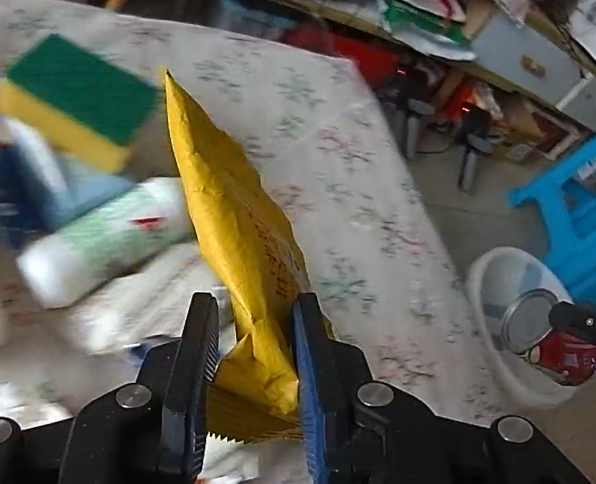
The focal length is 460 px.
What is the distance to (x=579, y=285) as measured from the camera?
3.245 feet

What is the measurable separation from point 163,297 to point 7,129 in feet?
0.521

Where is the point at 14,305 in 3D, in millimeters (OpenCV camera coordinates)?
(-149, 38, 210)

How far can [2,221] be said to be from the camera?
19.7 centimetres

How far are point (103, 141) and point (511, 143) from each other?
4.197 ft

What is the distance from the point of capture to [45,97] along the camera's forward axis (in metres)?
0.210

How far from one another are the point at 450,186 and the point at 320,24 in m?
0.505

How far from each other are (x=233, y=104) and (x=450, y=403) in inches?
11.65

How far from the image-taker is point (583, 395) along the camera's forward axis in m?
0.948

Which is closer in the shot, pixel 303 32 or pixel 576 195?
pixel 303 32

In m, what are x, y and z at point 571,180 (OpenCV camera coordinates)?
(0.864, -0.167, 1.247)

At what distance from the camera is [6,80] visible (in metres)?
0.199

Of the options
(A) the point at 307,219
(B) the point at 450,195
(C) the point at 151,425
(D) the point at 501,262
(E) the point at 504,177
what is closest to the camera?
(C) the point at 151,425

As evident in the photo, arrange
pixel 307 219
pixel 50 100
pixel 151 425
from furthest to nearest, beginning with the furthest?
pixel 307 219 > pixel 50 100 > pixel 151 425

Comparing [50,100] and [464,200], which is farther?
[464,200]

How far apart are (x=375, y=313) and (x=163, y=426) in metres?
0.270

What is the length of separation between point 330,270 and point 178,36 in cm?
25.2

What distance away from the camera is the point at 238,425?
0.102 meters

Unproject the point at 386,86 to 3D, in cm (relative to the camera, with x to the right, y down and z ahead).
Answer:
(20.9, -35.4, 100.4)

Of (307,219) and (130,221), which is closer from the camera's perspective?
(130,221)

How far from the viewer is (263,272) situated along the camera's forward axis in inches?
4.34

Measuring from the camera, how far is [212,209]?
0.368ft

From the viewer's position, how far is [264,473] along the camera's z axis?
232 millimetres
